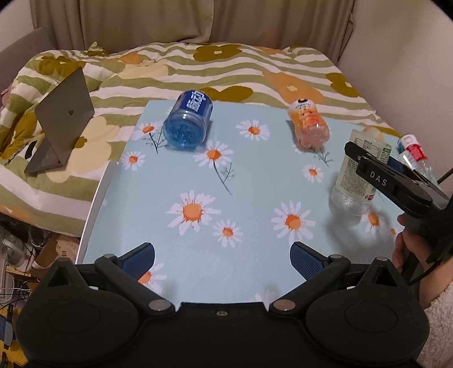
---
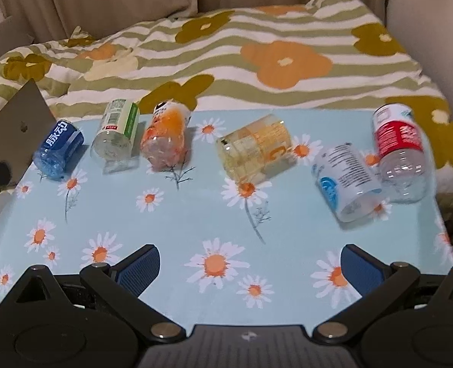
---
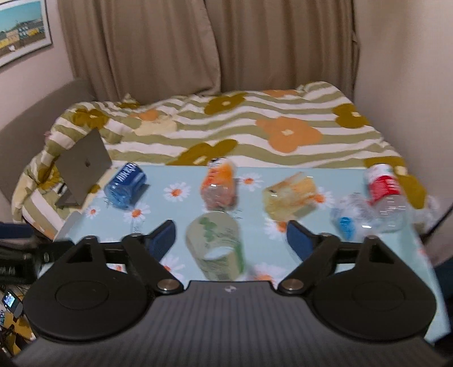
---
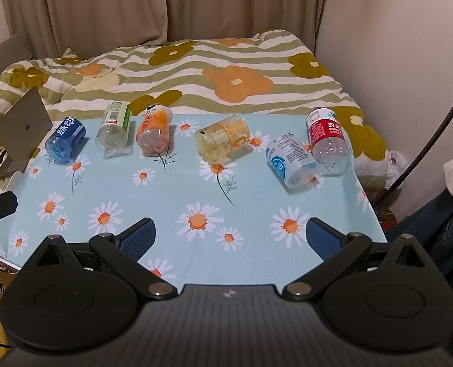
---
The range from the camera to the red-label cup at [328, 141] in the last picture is 35.8 cm.
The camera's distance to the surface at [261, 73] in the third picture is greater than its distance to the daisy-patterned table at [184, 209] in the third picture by 96.4 cm.
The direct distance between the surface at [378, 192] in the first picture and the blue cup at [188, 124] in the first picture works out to 34.9 cm.
